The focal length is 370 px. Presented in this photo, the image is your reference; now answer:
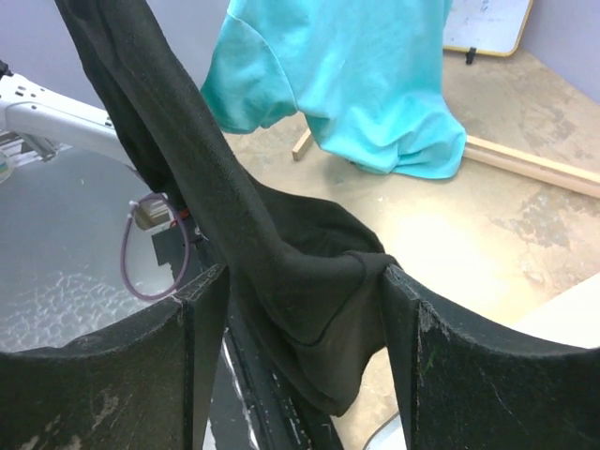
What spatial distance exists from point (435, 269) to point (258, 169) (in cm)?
36.6

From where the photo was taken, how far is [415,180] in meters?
0.650

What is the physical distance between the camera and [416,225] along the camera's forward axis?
0.606 meters

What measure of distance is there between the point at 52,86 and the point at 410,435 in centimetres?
87.9

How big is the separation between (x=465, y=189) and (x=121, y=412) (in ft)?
2.134

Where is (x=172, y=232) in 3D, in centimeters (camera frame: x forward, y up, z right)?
(64.2, -0.3, -23.5)

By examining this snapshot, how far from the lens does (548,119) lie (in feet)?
2.269

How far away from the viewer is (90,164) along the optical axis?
0.747 meters

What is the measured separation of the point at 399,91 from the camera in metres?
0.629

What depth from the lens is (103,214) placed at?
0.679 meters

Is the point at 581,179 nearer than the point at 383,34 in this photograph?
No

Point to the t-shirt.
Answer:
[281, 244]

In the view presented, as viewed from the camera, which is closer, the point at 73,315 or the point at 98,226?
the point at 73,315

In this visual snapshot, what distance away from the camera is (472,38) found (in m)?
0.776

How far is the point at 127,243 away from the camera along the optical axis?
2.101 ft

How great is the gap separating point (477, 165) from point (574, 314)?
0.364 meters

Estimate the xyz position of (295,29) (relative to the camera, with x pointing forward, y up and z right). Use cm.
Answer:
(38.8, 21.3, -1.1)

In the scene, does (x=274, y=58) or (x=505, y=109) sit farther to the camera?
(x=505, y=109)
